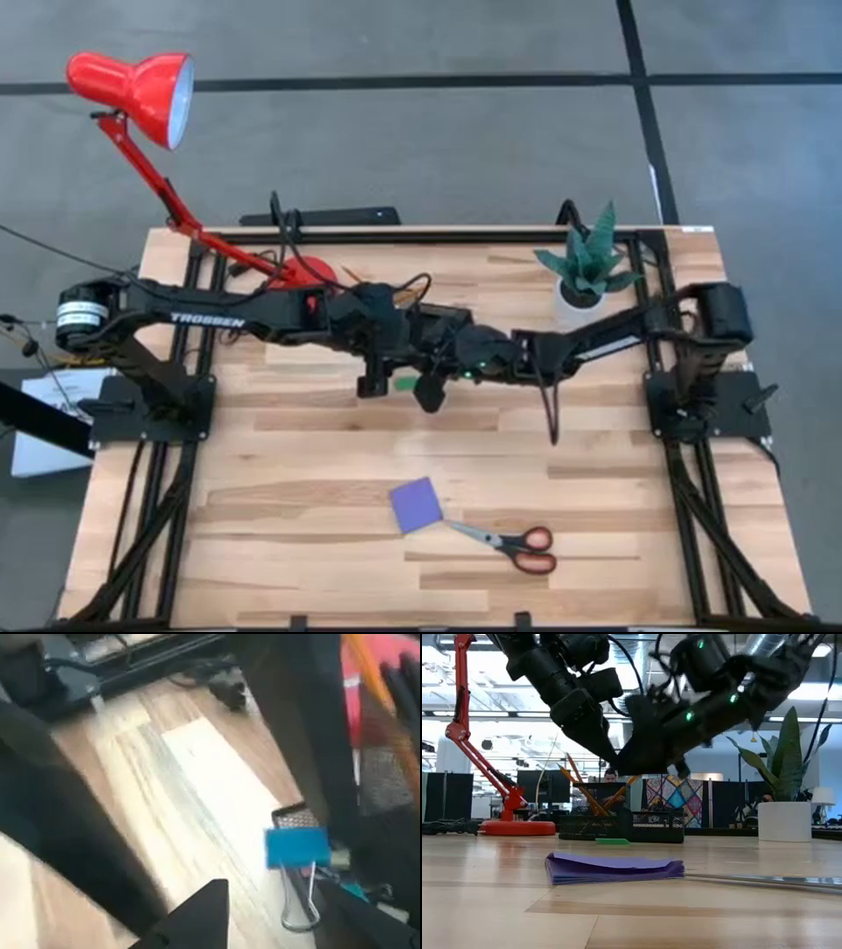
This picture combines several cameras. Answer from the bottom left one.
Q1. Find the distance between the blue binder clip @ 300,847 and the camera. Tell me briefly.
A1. Depth: 10 centimeters.

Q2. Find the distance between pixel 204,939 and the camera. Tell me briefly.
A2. Depth: 7 centimeters.

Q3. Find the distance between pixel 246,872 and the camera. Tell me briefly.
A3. Depth: 25 centimeters.

